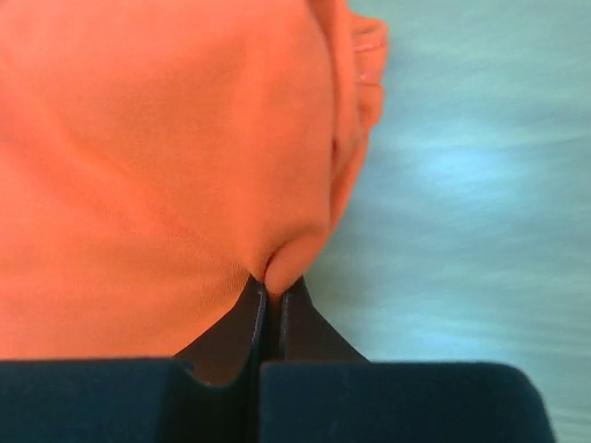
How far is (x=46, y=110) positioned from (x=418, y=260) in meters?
0.138

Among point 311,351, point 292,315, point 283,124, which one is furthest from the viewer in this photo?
point 283,124

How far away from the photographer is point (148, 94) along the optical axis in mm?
139

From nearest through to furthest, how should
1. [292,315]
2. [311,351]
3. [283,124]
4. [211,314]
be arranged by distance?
1. [311,351]
2. [292,315]
3. [283,124]
4. [211,314]

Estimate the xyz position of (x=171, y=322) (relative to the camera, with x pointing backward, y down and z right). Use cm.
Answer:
(-15.7, 3.5, -4.3)

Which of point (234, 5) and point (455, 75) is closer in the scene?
point (234, 5)

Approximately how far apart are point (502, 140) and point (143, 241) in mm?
130

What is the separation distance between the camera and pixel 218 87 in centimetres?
13.7

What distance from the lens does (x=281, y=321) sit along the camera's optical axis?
0.331 feet

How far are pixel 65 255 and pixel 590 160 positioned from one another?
7.39 inches

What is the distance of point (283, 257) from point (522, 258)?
0.302 feet

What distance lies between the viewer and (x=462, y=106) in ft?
0.521

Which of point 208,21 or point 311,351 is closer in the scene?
point 311,351

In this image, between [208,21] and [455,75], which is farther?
[455,75]

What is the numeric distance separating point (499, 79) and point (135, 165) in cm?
12.7

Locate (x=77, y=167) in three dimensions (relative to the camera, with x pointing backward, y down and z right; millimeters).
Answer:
(-150, -18, -72)

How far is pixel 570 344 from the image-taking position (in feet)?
0.562

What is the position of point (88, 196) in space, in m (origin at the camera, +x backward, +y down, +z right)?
(-0.152, -0.008, -0.070)

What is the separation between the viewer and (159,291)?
0.155 m

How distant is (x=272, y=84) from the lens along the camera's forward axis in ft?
0.434

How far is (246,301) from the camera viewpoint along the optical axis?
0.114m

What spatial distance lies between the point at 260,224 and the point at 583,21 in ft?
0.426

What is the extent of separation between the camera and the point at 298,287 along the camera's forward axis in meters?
0.128
